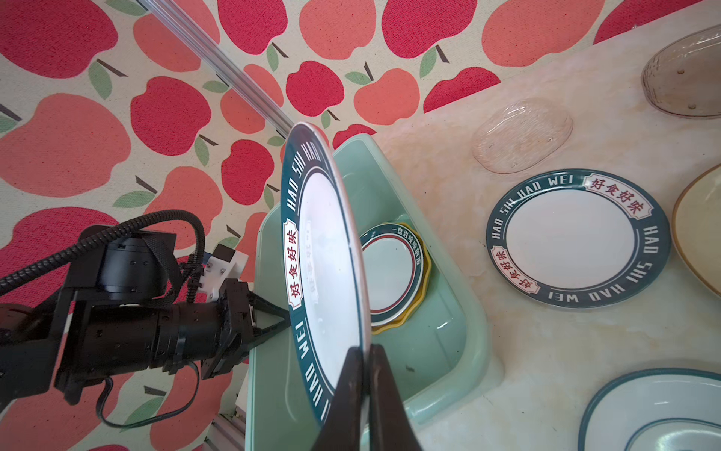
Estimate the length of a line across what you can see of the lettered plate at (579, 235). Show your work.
True size: about 18.1 cm
Opposite edges: (578, 169), (578, 307)
Size in the image = 307 - 169 = 138 px
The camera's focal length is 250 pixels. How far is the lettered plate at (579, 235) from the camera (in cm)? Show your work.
Depth = focal length * true size / size in the image = 250 * 18.1 / 138 = 32.8 cm
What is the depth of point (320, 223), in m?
0.163
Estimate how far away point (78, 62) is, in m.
0.476
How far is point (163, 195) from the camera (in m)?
0.556
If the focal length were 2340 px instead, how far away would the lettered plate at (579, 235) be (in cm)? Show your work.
Depth = focal length * true size / size in the image = 2340 * 18.1 / 138 = 306.9 cm
